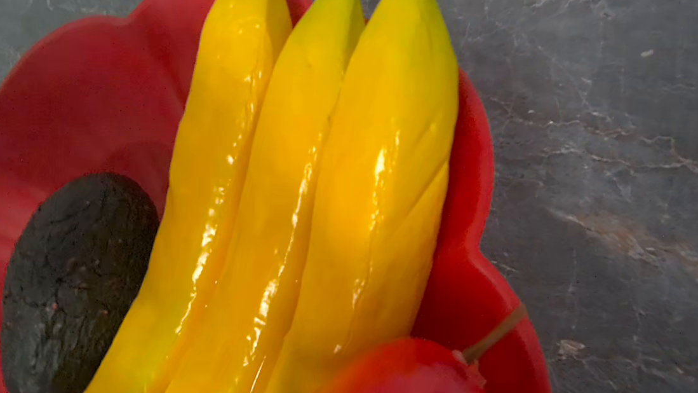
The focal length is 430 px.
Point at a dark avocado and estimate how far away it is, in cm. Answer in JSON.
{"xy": [76, 270], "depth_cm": 16.0}
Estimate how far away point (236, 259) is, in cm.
14.6
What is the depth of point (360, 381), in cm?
9.2
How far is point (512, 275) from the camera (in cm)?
15.8
